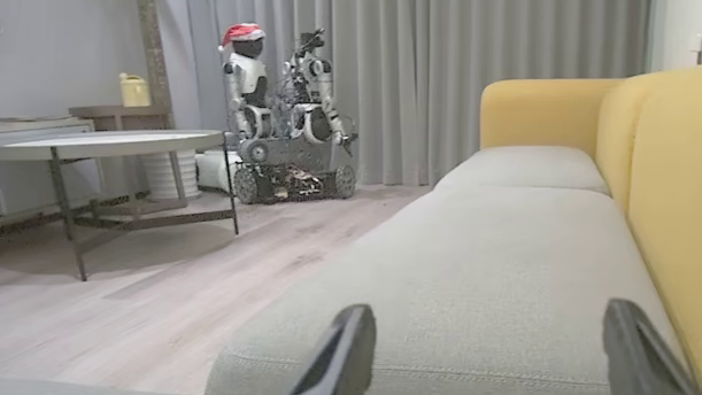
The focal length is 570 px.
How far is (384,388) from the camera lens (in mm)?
585

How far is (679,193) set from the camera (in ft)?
2.562

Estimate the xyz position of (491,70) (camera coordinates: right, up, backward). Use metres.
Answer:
(0.889, 0.812, -3.647)

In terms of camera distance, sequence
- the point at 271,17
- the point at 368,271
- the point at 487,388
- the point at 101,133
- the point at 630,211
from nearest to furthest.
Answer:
the point at 487,388 < the point at 368,271 < the point at 630,211 < the point at 101,133 < the point at 271,17

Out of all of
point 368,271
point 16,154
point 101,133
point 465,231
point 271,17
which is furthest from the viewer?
point 271,17

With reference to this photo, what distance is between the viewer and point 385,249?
0.945 meters

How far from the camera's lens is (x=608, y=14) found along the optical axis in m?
3.340

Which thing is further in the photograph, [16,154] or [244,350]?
[16,154]

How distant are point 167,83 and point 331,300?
10.419 ft

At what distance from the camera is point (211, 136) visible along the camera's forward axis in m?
2.484

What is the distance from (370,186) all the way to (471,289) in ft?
10.815

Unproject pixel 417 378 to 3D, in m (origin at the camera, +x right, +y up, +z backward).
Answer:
(0.067, -0.190, -0.581)

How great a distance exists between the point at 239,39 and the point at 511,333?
3530mm

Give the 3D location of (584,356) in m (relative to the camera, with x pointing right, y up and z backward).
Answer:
(0.243, -0.167, -0.552)

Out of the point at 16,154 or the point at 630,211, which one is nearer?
the point at 630,211

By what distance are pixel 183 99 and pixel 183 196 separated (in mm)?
899

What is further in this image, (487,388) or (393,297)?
(393,297)

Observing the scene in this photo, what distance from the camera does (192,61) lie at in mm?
4287

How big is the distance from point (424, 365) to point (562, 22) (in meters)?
3.353

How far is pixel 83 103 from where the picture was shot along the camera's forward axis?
3.391 meters

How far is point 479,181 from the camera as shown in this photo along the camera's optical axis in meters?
1.675

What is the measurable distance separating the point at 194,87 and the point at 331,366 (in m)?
4.397

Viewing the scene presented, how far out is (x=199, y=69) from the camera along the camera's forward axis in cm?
430.8
